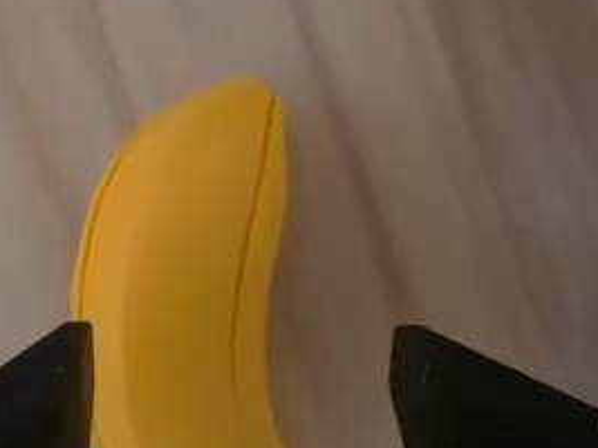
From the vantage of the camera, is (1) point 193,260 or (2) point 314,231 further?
(2) point 314,231

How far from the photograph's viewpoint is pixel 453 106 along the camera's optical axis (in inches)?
5.61

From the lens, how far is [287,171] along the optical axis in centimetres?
14.5

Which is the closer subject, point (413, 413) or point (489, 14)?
point (413, 413)

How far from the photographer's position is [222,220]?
12.6 centimetres

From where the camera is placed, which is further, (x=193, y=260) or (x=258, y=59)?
(x=258, y=59)

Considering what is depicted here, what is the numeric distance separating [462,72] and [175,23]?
56 millimetres

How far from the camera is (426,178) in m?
0.144

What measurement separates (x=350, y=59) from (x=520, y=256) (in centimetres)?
4.9

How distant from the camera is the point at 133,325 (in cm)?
12.0

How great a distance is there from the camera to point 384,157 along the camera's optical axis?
0.473ft

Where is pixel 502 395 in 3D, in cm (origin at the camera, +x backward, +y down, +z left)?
(-8.4, 1.9, -2.2)

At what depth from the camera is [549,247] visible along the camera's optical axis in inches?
5.63

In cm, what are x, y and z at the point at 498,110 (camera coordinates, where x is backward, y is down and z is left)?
(-14.2, -2.1, -3.6)

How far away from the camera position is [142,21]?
14.6 centimetres

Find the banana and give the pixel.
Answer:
(200,332)

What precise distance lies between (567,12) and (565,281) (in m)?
0.049
